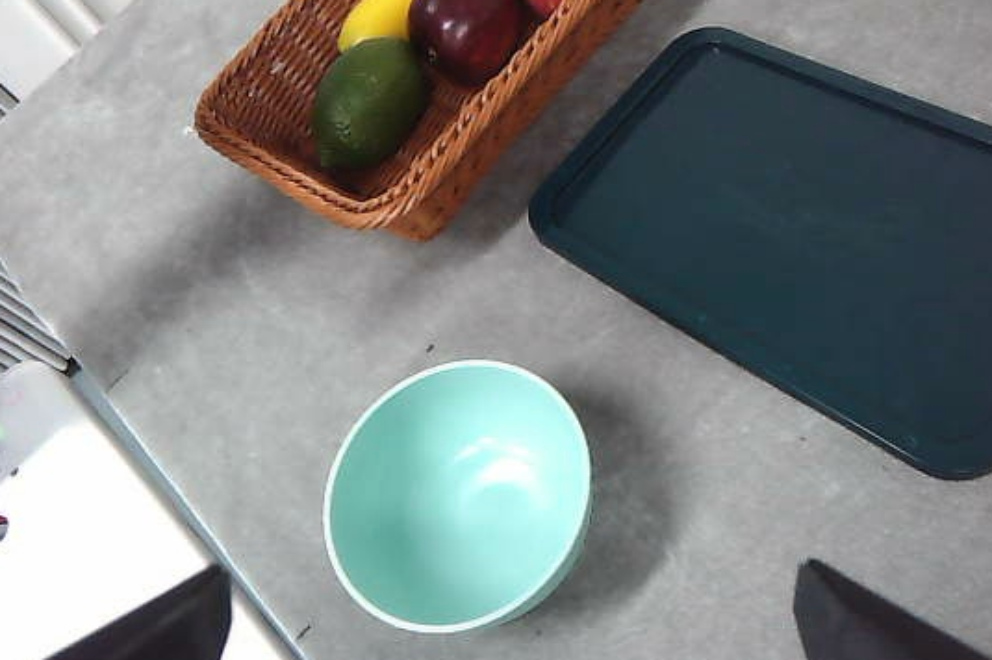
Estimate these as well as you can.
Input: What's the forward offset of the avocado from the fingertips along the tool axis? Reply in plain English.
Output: The approach depth from the fingertips to the avocado is about 38.5 centimetres.
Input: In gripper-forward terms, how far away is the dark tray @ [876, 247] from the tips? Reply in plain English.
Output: For the fingertips to be even with the dark tray, the arm must advance 28.3 centimetres.
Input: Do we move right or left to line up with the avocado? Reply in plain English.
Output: Relative to the gripper, the avocado is on the left.
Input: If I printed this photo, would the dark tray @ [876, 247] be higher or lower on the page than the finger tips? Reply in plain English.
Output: The dark tray @ [876, 247] is higher in the photo.
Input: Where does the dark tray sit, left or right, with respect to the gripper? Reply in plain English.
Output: To center on the dark tray, the arm must translate right.
